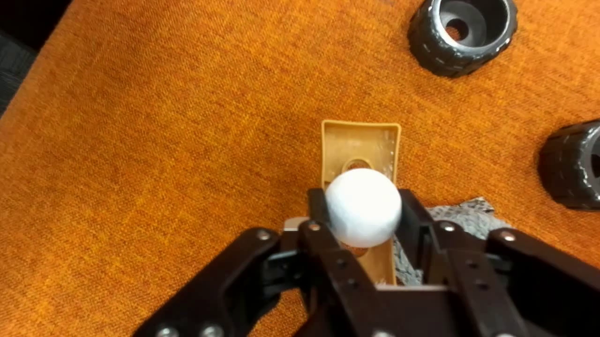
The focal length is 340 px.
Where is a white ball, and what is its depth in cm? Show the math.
Location: (361, 193)
Edges: (357, 168), (372, 246)
Size in the image = √((372 − 357)² + (246 − 168)²) = 79 px
Actual size ≈ 3.5 cm
Distance = focal length × actual size ÷ size in the image = 340 × 3.5 ÷ 79 = 15.1 cm
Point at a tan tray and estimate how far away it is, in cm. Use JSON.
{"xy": [361, 144], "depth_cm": 18.9}
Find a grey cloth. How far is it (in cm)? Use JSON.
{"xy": [471, 214], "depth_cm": 19.6}
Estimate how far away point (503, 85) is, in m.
0.24
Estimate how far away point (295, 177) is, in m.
0.23
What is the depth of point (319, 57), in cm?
24.0
